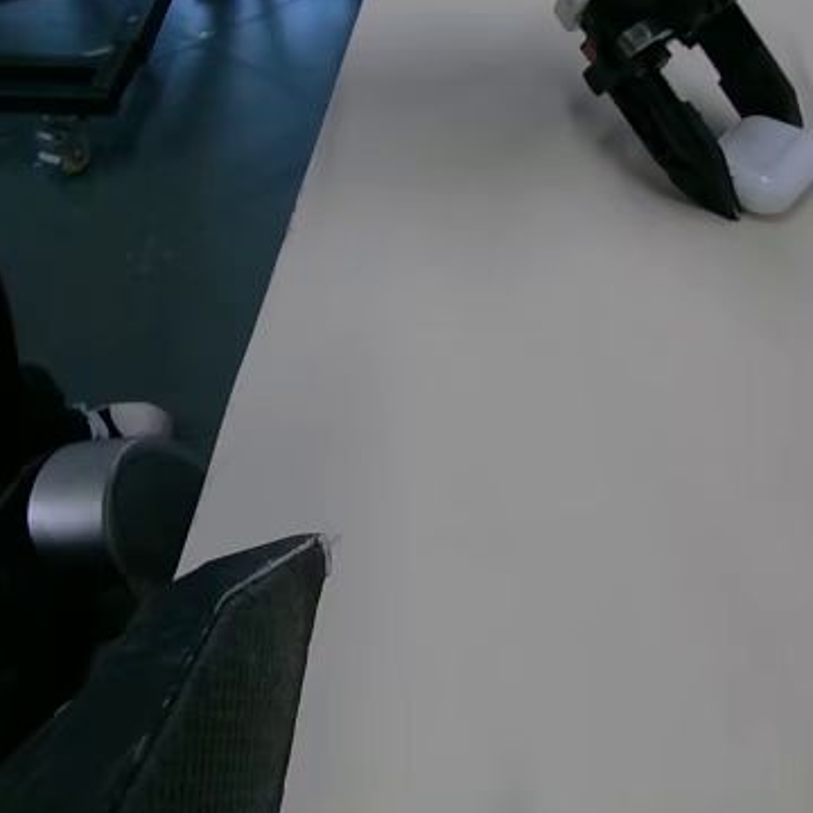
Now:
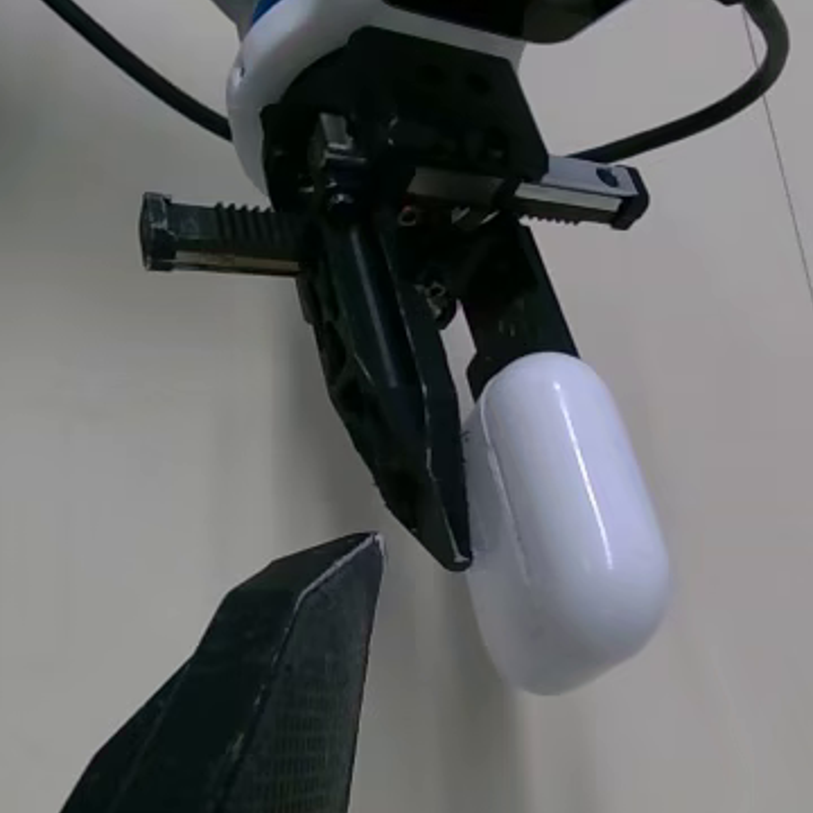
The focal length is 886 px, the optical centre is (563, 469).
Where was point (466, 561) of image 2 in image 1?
on the gripper
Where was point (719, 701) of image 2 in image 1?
out of view
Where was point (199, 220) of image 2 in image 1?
moved
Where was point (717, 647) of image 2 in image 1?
out of view
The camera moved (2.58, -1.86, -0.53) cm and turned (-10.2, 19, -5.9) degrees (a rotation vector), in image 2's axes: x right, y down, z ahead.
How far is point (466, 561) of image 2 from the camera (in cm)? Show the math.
In image 1: it moves with the camera, so can't triangulate
Estimated depth: about 14.2 cm
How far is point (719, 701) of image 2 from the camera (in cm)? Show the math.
In image 1: out of view, so can't triangulate
Estimated depth: about 30.4 cm
